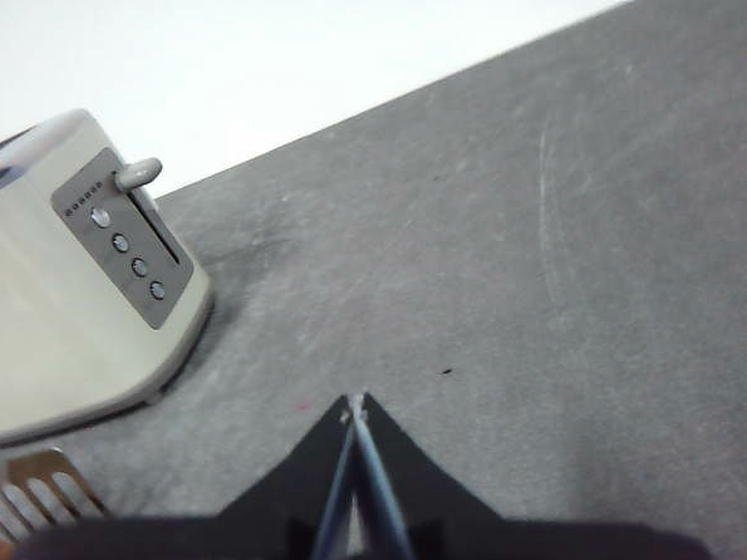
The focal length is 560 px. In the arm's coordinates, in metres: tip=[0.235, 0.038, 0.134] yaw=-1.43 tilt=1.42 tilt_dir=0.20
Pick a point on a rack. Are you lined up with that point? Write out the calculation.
Rack: at (38, 496)
Spot straight below the gripper: below the image
Gap right in the image ≈ -0.248 m
Gap up in the image ≈ 0.144 m
Image right, in the arm's axes = (cos(yaw), sin(yaw)) = (cos(-1.43), sin(-1.43)) = (0.140, -0.990)
Image up, in the arm's axes = (-sin(yaw), cos(yaw)) = (0.990, 0.140)
Move = gap right × image right + gap up × image up = -0.248 × (0.140, -0.990) + 0.144 × (0.990, 0.140) = (0.108, 0.266) m
Goal = tip + move = (0.235, 0.038) + (0.108, 0.266) = (0.343, 0.304) m
Distance to move = √(0.108² + 0.266²) = 0.287 m
Lined up (within 0.02 m)? 0.287 ≥ 0.02, so no
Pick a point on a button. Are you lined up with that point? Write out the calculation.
Button: at (101, 217)
Spot straight below the gripper: below the image
Gap right in the image ≈ -0.173 m
Gap up in the image ≈ 0.255 m
Image right, in the arm's axes = (cos(yaw), sin(yaw)) = (cos(-1.43), sin(-1.43)) = (0.140, -0.990)
Image up, in the arm's axes = (-sin(yaw), cos(yaw)) = (0.990, 0.140)
Move = gap right × image right + gap up × image up = -0.173 × (0.140, -0.990) + 0.255 × (0.990, 0.140) = (0.228, 0.207) m
Goal = tip + move = (0.235, 0.038) + (0.228, 0.207) = (0.463, 0.245) m
Distance to move = √(0.228² + 0.207²) = 0.308 m
Lined up (within 0.02 m)? 0.308 ≥ 0.02, so no
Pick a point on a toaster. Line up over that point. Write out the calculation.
Toaster: at (44, 301)
Spot straight below the gripper: below the image
Gap right in the image ≈ -0.207 m
Gap up in the image ≈ 0.205 m
Image right, in the arm's axes = (cos(yaw), sin(yaw)) = (cos(-1.43), sin(-1.43)) = (0.140, -0.990)
Image up, in the arm's axes = (-sin(yaw), cos(yaw)) = (0.990, 0.140)
Move = gap right × image right + gap up × image up = -0.207 × (0.140, -0.990) + 0.205 × (0.990, 0.140) = (0.174, 0.234) m
Goal = tip + move = (0.235, 0.038) + (0.174, 0.234) = (0.409, 0.272) m
Distance to move = √(0.174² + 0.234²) = 0.292 m
Already lined up (within 0.02 m)? 0.292 ≥ 0.02, so no
